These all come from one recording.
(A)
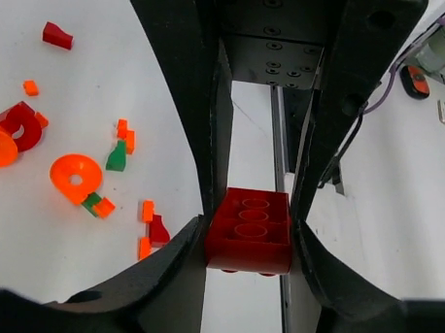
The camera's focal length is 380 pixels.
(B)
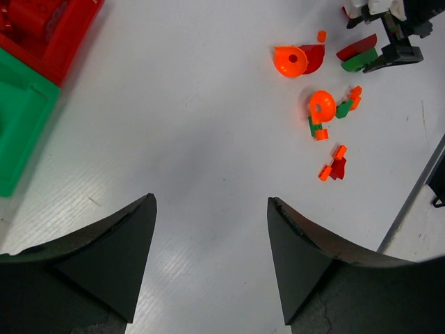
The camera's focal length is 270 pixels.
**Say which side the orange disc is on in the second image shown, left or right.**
Right.

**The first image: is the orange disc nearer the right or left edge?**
Left.

